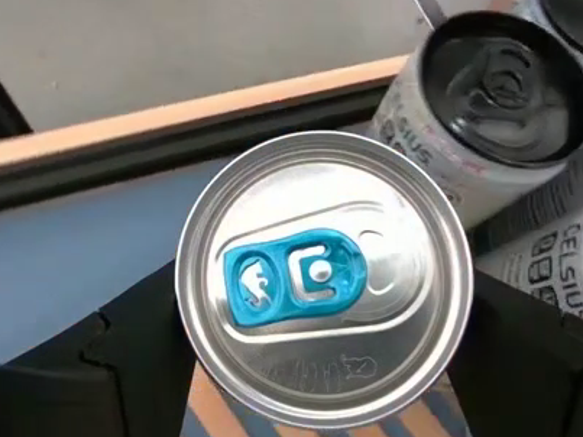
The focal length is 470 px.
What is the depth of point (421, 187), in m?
0.089
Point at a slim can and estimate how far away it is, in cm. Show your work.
Pixel: (485, 112)
Opposite edges: (420, 48), (555, 174)
Size in pixels = √((555 - 420)² + (174 - 48)²) = 185 px
Actual size ≈ 5.4 cm
Depth = focal length × actual size / size in pixels = 470 × 5.4 / 185 = 13.7 cm
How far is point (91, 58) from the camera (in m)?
1.325
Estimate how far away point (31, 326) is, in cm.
24.2
